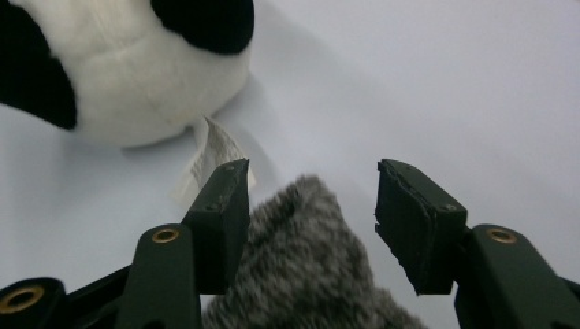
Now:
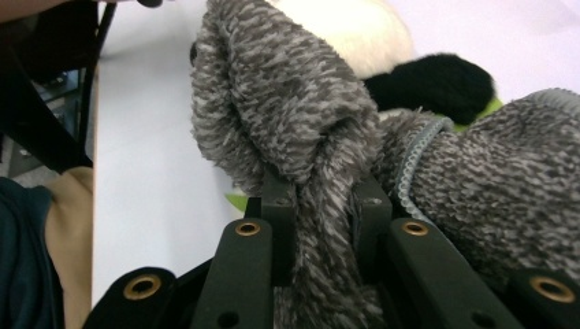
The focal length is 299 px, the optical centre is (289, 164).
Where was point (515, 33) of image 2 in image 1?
out of view
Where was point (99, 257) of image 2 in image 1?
out of view
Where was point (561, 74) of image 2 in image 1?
out of view
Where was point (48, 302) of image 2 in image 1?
out of view
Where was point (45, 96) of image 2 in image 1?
out of view
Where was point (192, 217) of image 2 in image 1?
[59, 140]
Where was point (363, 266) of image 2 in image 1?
moved
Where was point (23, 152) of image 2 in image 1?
out of view
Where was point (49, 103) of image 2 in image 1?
out of view
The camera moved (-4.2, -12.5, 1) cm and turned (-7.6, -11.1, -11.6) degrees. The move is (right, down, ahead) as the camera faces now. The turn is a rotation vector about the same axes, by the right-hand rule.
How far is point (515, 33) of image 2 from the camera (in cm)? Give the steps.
In image 1: out of view, so can't triangulate
Depth by eye ≈ 26.7 cm
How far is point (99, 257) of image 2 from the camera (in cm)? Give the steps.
In image 1: out of view, so can't triangulate
Depth by eye ≈ 24.3 cm
